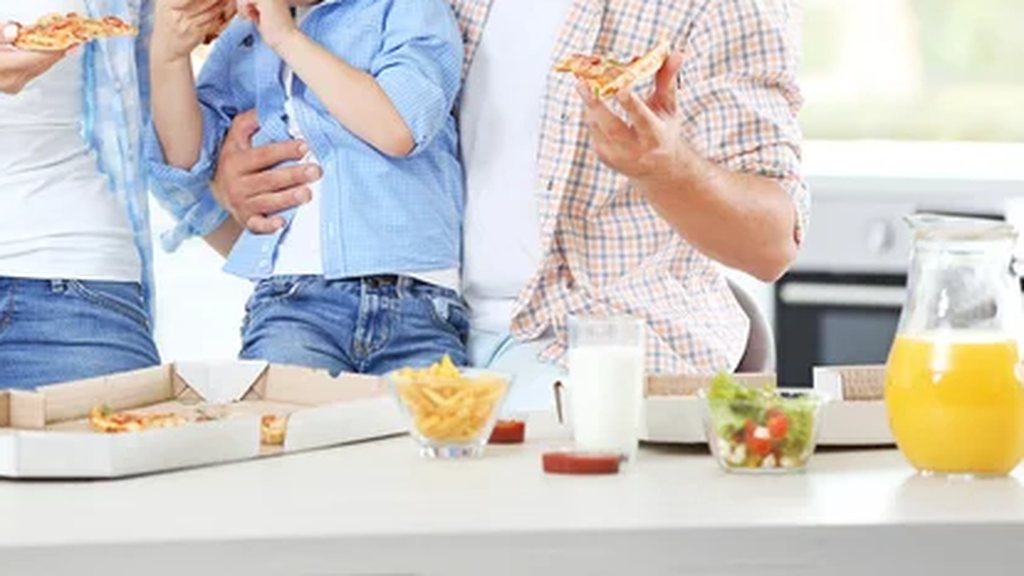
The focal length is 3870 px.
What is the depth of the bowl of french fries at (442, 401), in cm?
359.9
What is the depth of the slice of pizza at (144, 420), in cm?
365.6
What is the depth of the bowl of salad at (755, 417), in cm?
353.8
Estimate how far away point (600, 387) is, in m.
3.586
